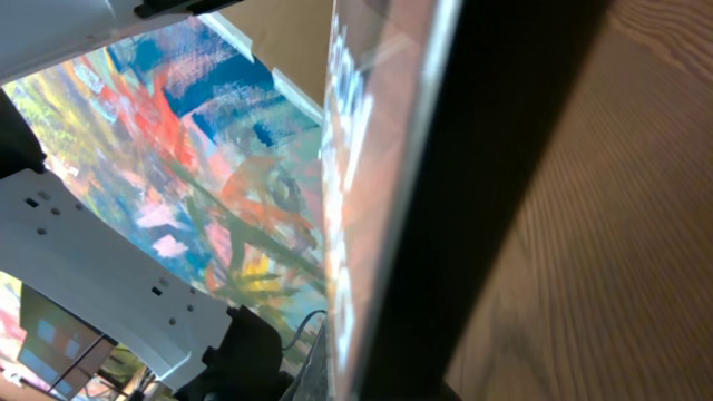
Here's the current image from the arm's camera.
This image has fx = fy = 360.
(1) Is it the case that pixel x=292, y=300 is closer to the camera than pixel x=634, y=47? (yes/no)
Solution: no
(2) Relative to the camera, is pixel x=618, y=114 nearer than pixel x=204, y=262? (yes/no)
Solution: yes
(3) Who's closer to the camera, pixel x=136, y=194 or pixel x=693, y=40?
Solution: pixel x=693, y=40
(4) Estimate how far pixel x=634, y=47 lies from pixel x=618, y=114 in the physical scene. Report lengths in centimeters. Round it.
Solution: 12 centimeters
